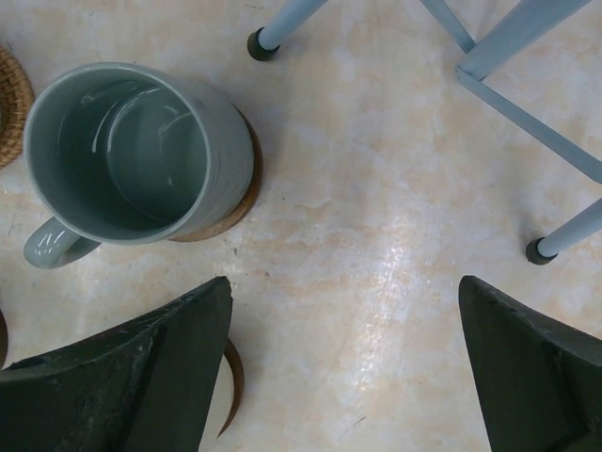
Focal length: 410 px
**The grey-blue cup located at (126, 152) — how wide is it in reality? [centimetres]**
approximately 11.9 centimetres

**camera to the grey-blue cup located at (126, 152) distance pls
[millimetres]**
approximately 272 millimetres

